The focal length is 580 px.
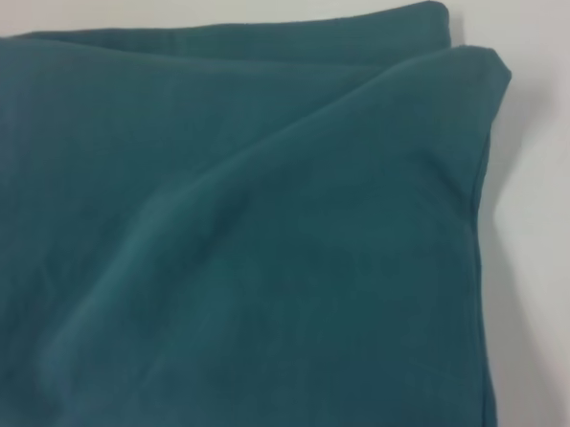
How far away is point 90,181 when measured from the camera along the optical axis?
0.269 meters

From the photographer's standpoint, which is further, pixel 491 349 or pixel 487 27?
pixel 487 27

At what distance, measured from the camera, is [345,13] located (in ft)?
0.948

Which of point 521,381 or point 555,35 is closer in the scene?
point 521,381

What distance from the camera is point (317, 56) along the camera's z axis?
27.5cm

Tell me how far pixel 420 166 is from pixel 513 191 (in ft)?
0.123

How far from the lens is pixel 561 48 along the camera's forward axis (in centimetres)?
25.7

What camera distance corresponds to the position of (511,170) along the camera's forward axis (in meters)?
0.237

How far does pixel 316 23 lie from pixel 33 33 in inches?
5.96

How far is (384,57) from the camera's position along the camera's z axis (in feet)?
0.882

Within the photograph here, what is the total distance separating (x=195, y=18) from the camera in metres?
0.304

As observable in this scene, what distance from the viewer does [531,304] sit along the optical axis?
0.212m

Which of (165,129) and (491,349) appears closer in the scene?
(491,349)

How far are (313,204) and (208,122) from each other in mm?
67

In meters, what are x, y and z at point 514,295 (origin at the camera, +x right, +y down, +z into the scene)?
(0.084, 0.030, 0.214)

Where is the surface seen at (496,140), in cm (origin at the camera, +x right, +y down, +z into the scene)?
(8.8, -3.1, 24.5)

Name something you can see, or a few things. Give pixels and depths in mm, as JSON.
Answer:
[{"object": "shirt", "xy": [238, 247], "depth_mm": 240}]

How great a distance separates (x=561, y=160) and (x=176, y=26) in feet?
0.641
